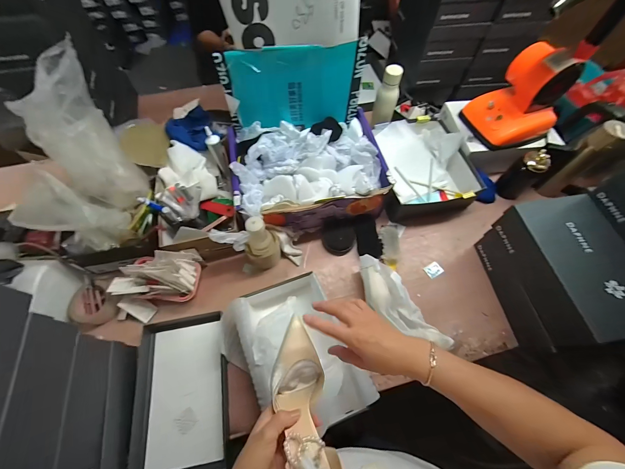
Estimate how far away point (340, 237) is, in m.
0.73
